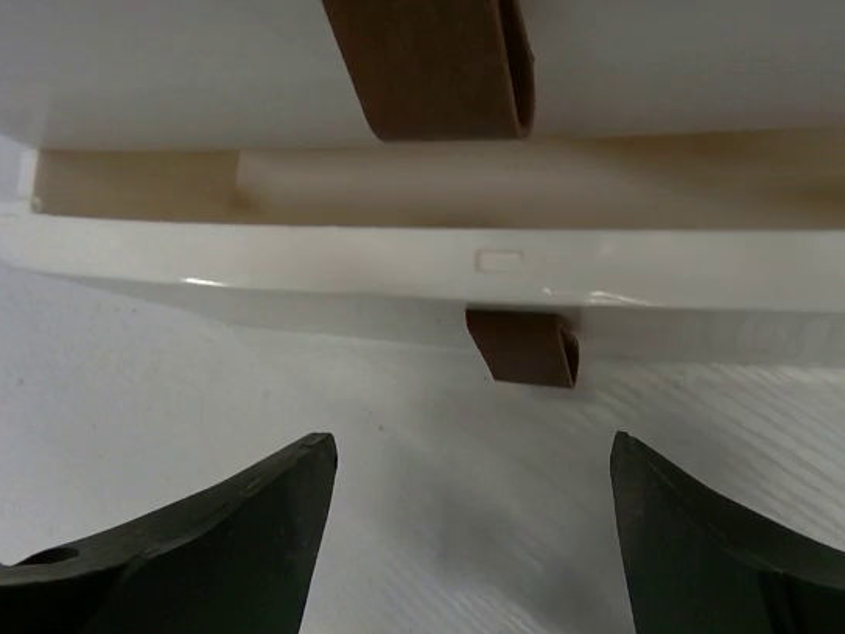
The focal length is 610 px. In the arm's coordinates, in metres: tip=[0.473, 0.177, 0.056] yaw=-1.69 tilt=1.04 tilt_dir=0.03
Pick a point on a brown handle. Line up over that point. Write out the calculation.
Brown handle: pixel (523, 346)
Where the gripper would land: (504, 454)
Gap right in the picture ≈ 0.016 m
Gap up in the picture ≈ 0.023 m
Picture right, in the arm's axes = (cos(yaw), sin(yaw)) = (cos(-1.69), sin(-1.69)) = (-0.119, -0.993)
Picture up, in the arm's axes = (-sin(yaw), cos(yaw)) = (0.993, -0.119)
Move = gap right × picture right + gap up × picture up = 0.016 × (-0.119, -0.993) + 0.023 × (0.993, -0.119) = (0.021, -0.019) m
New position = tip + move = (0.473, 0.177) + (0.021, -0.019) = (0.494, 0.158) m
Distance to move = √(0.021² + (-0.019)²) = 0.028 m
Lined up before the move (within 0.02 m)? 0.028 ≥ 0.02, so no
